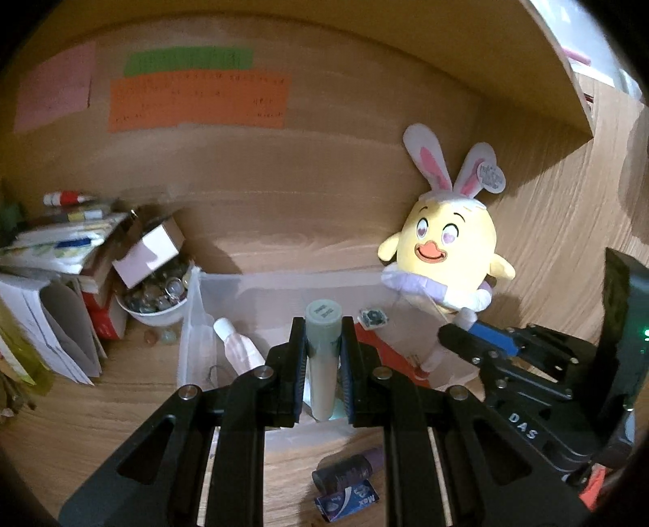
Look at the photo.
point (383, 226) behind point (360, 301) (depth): 8 centimeters
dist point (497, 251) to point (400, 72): 30 centimeters
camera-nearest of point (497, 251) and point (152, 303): Point (152, 303)
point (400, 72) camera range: 25 centimeters
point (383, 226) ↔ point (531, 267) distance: 25 centimeters
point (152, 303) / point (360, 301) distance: 24 centimeters
